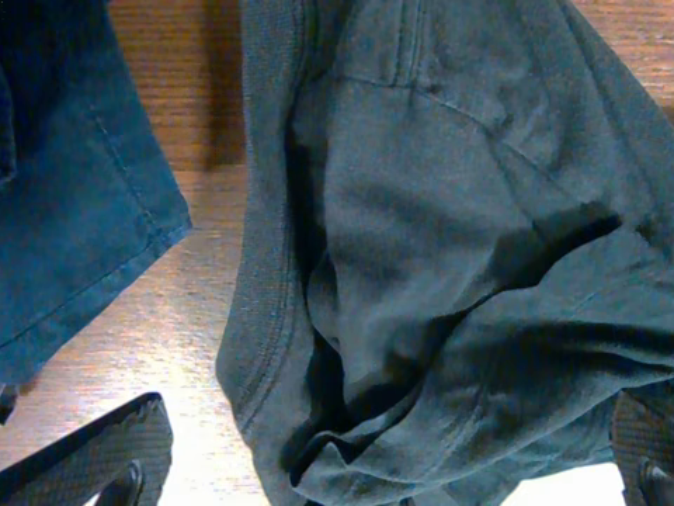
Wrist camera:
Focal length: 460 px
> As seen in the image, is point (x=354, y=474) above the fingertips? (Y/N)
N
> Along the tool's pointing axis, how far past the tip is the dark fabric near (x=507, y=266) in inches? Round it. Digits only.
3
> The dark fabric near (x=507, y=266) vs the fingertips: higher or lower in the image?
higher
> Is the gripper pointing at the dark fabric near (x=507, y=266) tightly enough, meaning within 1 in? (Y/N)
N
